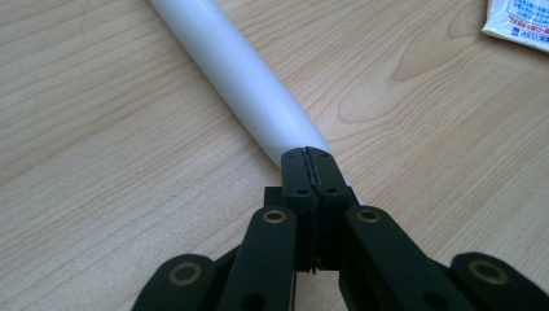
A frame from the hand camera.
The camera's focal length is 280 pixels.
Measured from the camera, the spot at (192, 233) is 11.3 cm away.
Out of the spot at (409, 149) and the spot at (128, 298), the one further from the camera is the spot at (409, 149).
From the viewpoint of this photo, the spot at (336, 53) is 15.5 cm away.
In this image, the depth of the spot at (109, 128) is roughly 12.4 cm.
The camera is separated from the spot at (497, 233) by 13.1 cm.
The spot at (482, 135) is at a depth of 14.9 cm.
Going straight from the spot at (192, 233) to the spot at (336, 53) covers 11.9 cm.
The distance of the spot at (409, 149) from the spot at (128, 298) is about 13.9 cm.
